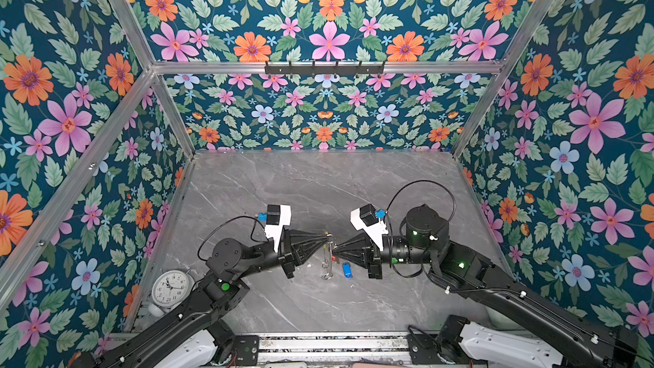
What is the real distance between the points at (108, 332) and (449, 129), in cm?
137.3
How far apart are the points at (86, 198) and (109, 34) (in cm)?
46.2
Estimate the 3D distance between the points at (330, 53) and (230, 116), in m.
0.467
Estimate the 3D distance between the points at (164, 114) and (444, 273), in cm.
106.5
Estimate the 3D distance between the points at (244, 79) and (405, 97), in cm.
60.8
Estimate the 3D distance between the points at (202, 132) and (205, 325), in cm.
79.2
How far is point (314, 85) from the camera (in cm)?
102.6
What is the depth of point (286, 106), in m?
1.095
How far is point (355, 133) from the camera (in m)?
1.204
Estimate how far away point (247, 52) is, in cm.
92.2
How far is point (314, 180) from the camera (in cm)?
113.3
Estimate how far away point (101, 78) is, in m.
0.758
